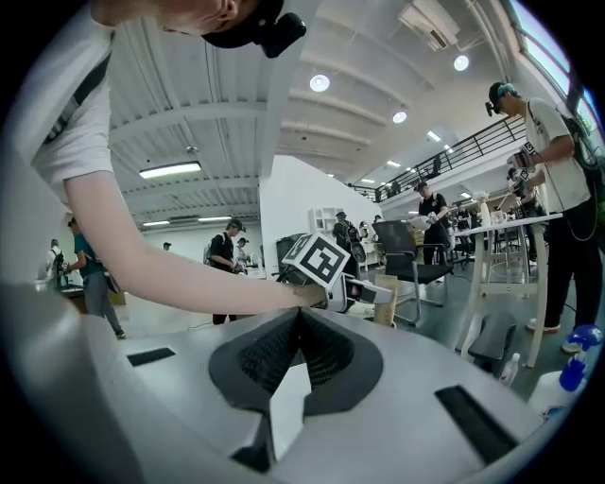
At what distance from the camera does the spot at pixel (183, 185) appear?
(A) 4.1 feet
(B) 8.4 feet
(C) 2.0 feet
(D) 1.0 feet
B
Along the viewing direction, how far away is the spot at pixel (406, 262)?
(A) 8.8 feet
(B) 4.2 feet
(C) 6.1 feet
B
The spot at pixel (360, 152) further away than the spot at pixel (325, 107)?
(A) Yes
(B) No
A
